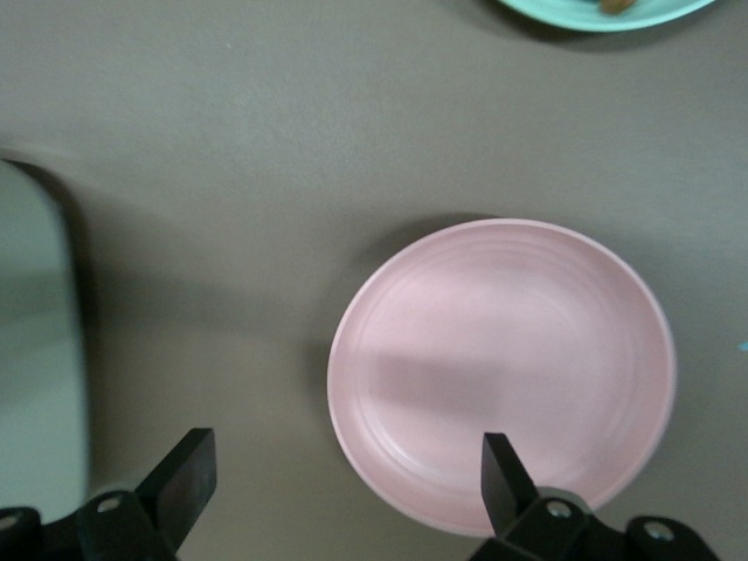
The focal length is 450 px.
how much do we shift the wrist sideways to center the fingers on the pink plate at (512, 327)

Right: 3.7 inches

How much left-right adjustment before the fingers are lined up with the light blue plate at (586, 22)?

Right: 4.5 inches

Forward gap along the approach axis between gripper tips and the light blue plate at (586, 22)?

3.0 inches

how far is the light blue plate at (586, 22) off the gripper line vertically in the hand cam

Up: 7.4 inches

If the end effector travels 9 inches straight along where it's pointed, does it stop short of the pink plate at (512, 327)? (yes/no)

No

